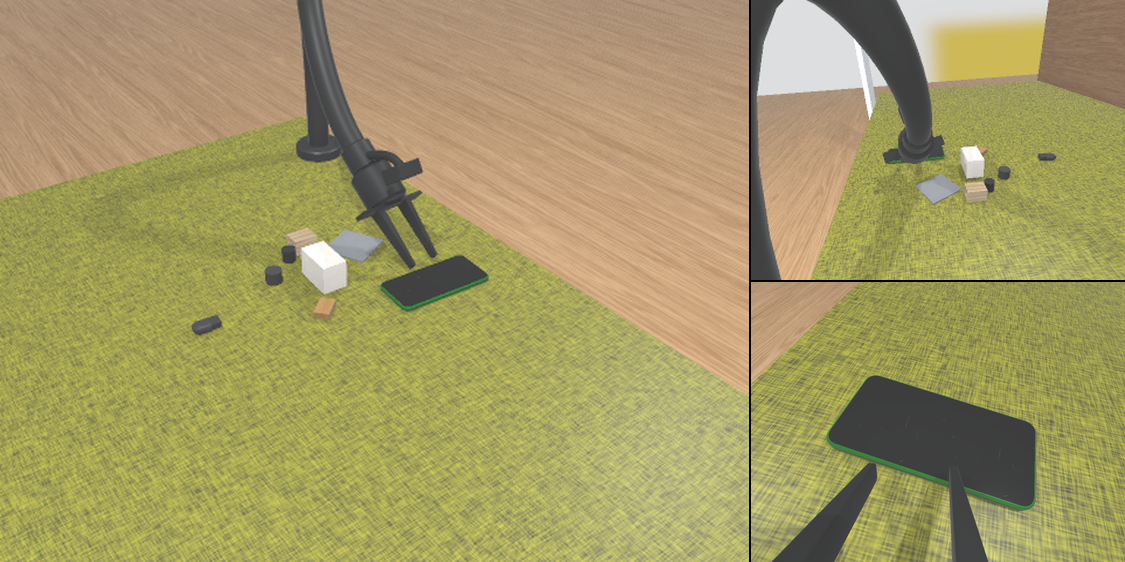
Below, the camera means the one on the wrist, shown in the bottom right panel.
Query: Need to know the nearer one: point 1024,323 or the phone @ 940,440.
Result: the phone @ 940,440
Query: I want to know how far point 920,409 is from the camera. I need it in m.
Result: 0.163 metres
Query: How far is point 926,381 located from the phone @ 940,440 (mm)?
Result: 70 millimetres
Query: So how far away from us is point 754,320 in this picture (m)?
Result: 1.179 metres
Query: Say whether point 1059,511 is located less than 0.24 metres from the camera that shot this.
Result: yes
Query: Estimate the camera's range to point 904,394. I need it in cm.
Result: 17.0 centimetres
